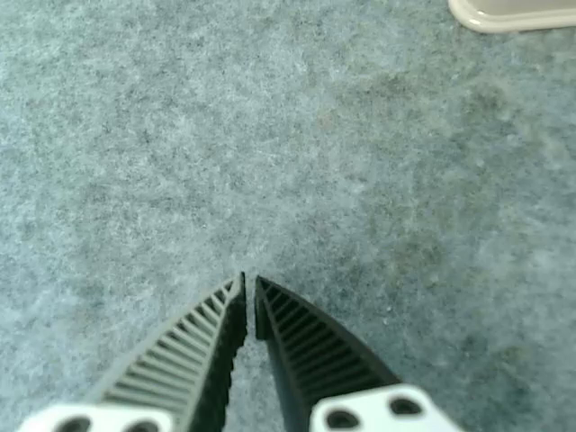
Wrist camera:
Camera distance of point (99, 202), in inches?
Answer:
6.5 inches
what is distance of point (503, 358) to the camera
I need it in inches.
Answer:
5.3 inches
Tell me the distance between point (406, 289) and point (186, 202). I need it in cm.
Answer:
8.9 centimeters
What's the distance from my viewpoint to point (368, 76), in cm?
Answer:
15.9 centimeters
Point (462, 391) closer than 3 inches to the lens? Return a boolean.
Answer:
false
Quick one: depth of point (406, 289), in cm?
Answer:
14.3 centimeters
